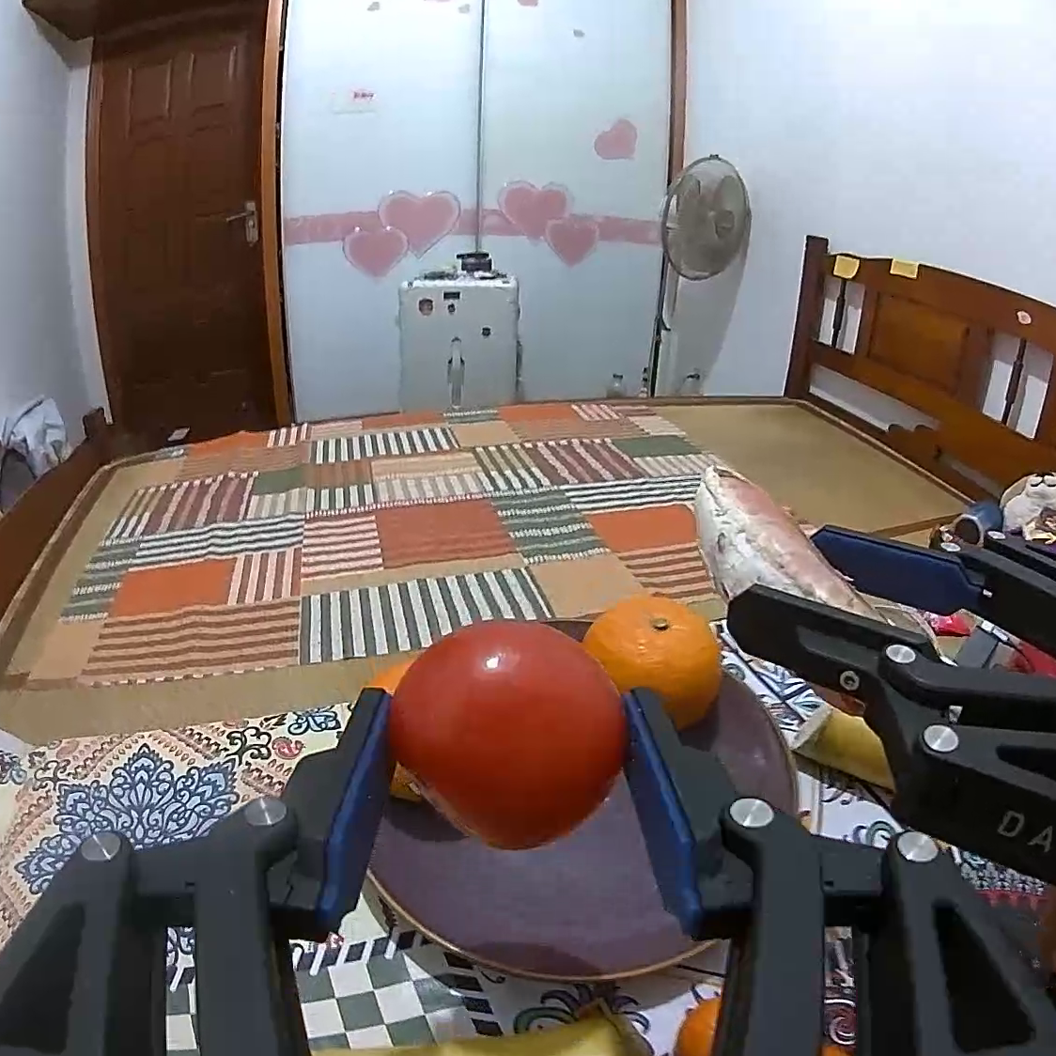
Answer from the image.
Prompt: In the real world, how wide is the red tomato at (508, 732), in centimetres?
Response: Around 4.5 centimetres, I'd say.

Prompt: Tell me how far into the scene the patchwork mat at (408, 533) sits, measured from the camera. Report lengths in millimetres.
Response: Roughly 821 millimetres.

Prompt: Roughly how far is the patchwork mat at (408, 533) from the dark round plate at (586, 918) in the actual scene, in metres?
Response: Just about 0.685 metres.

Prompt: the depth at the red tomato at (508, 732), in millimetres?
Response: 99 millimetres or so.

